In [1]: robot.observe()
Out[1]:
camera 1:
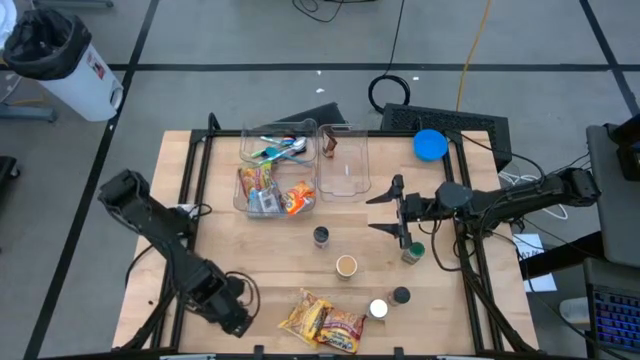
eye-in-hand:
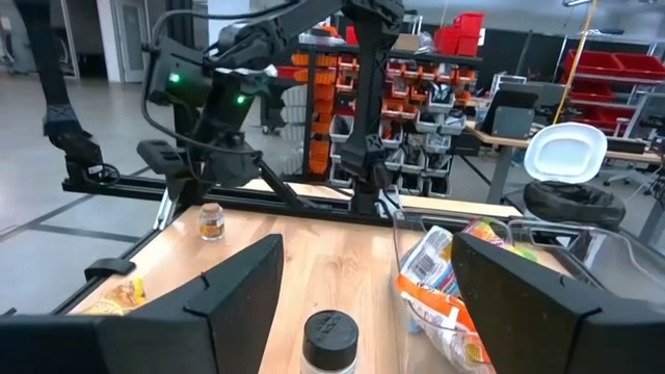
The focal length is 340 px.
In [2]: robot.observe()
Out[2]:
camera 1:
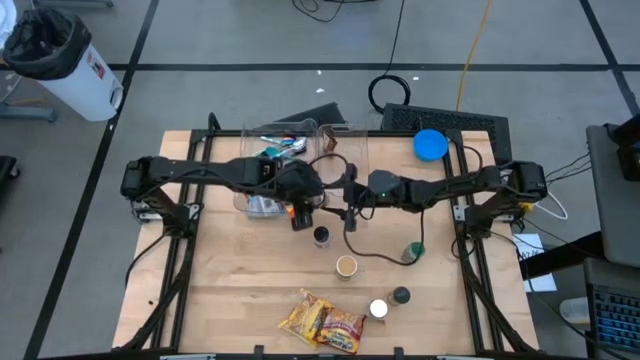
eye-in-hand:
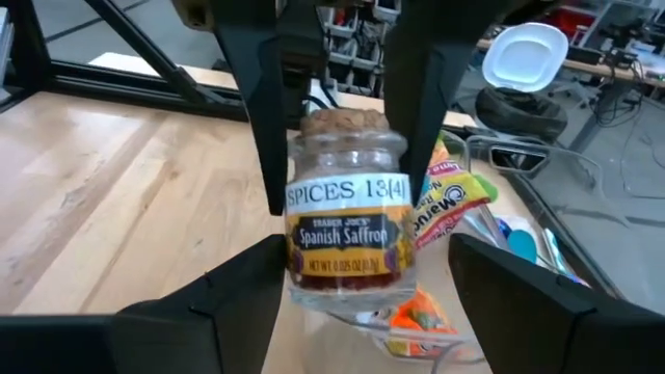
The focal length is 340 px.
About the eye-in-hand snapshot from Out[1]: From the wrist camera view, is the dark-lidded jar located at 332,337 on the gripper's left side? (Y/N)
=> Y
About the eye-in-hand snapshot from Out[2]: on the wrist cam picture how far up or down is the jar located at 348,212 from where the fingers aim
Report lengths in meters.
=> About 0.018 m up.
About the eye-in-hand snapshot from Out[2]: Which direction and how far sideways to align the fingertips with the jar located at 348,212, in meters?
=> Probably 0.007 m to the left.
